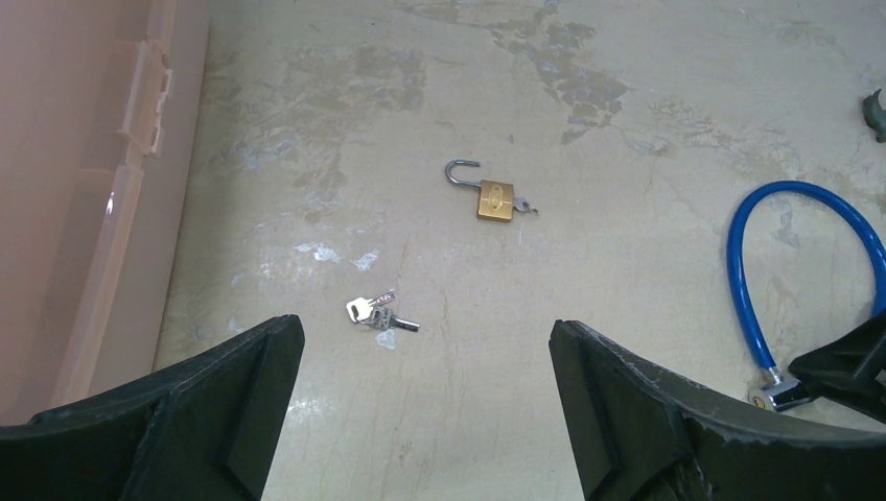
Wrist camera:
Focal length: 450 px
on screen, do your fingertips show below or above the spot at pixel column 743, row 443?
Above.
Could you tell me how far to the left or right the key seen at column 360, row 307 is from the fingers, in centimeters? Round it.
Left 7cm.
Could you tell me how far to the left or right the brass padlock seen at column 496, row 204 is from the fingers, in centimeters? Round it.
Right 5cm.
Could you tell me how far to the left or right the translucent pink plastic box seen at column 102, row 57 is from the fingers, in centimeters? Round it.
Left 19cm.
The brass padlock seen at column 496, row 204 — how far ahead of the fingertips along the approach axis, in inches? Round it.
Roughly 9in.
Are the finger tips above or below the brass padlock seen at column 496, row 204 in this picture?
Below.
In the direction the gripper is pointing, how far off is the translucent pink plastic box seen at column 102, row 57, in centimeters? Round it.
Roughly 18cm.
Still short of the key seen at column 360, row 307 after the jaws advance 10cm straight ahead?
Yep.
